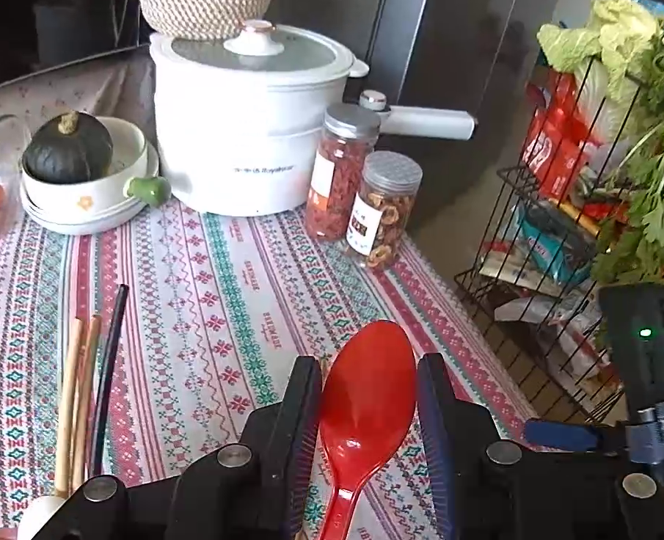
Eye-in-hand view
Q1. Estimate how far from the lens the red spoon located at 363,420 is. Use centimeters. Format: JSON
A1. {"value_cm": 11.9}

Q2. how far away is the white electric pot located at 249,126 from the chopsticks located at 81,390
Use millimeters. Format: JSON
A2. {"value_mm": 292}

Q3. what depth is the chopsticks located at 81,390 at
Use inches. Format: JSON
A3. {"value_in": 12.8}

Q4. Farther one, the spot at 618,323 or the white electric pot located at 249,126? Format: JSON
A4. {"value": "white electric pot located at 249,126"}

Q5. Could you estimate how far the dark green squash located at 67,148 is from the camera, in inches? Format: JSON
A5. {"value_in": 15.9}

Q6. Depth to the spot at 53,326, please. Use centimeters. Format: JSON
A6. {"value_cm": 36.3}

